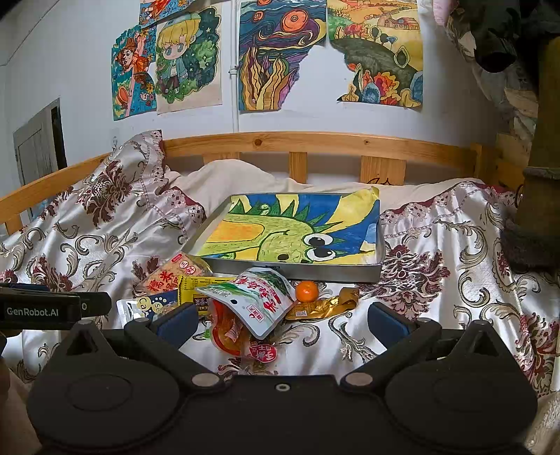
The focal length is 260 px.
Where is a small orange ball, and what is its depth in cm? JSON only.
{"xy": [306, 291], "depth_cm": 36.3}
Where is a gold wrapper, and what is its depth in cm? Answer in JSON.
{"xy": [329, 307], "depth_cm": 32.9}
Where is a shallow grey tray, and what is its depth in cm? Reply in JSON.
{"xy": [317, 272], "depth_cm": 39.5}
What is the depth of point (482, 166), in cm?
51.2
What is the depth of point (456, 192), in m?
0.449
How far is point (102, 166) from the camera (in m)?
0.529
